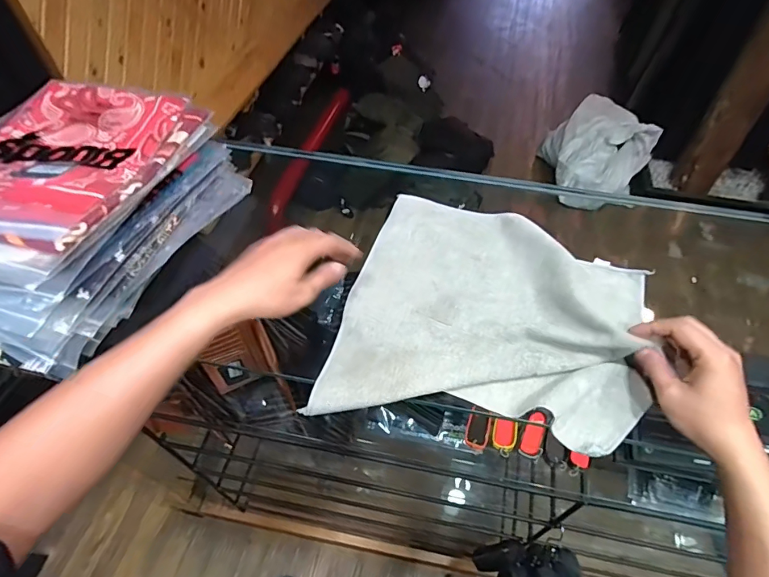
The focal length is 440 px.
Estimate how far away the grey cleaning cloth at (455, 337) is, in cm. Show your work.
Edges: (330, 348), (651, 395)
True size ≈ 37.2 cm
Apparent size = √((651 - 330)² + (395 - 348)²) = 324 px
Depth = focal length · true size / apparent size = 440 · 37.2 / 324 = 50.5 cm
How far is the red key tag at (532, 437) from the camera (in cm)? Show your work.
Edges: (539, 410), (528, 457)
True size ≈ 8.0 cm
Apparent size = √((539 - 528)² + (457 - 410)²) = 48 px
Depth = focal length · true size / apparent size = 440 · 8.0 / 48 = 73.3 cm
